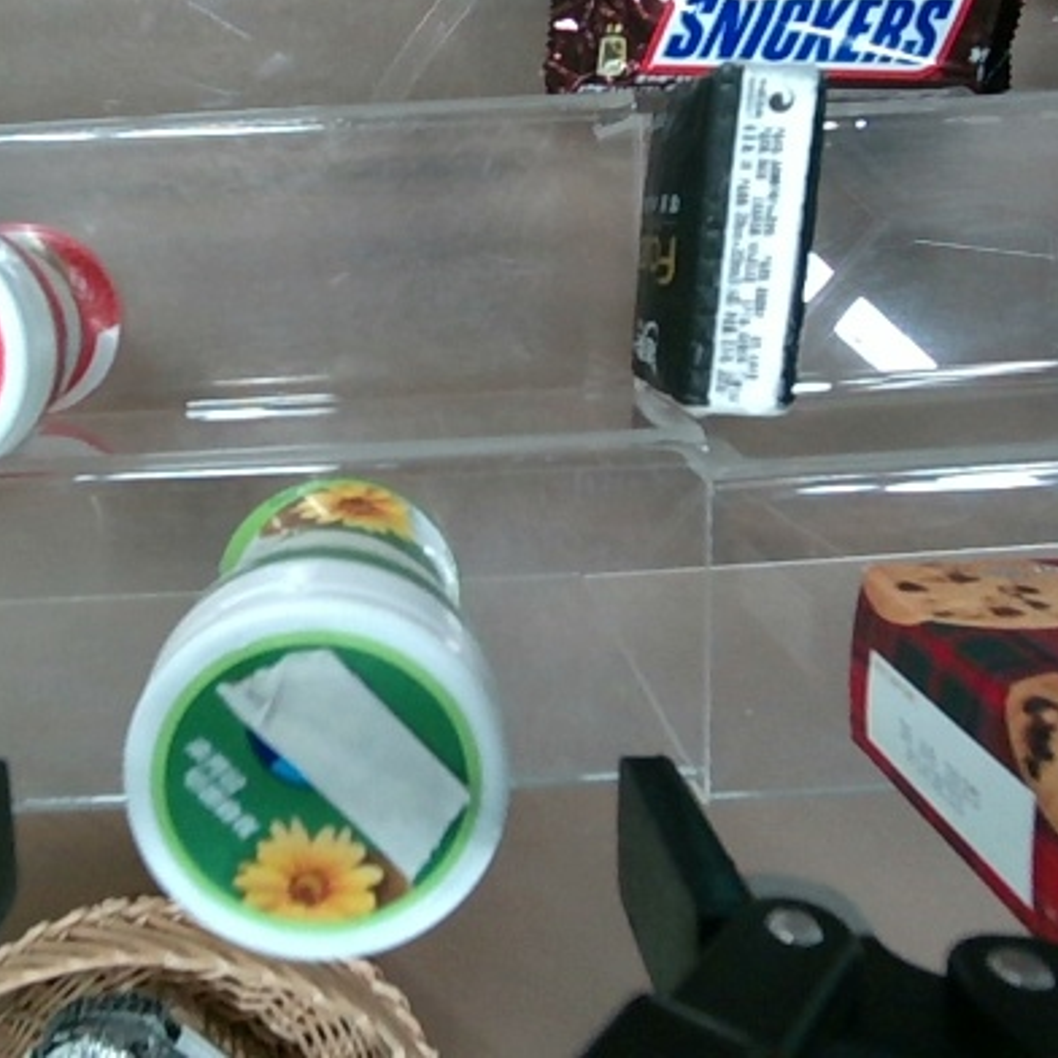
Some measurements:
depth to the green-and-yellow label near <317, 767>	14.3 cm
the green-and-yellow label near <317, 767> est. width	4.5 cm
